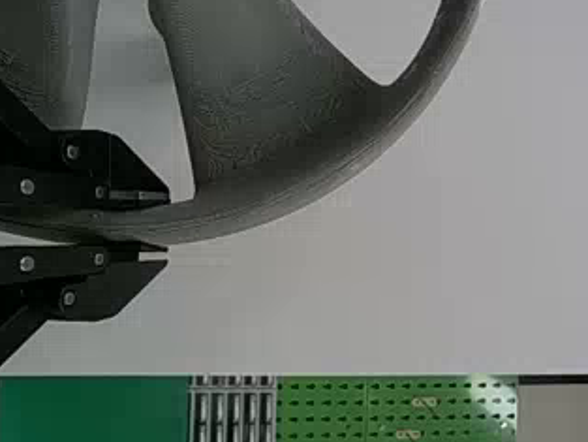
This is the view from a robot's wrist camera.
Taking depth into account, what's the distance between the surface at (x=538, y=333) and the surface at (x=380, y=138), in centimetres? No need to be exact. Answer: About 33 centimetres, straight-line.
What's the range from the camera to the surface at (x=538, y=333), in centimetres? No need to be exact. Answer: Its depth is about 36 centimetres.
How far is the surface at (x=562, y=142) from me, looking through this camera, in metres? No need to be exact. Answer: Estimated at 0.37 metres.
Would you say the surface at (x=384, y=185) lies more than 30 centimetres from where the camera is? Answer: yes
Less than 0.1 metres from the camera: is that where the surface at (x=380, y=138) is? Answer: no
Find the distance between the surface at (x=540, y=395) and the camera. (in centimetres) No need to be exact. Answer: 133 centimetres or so.
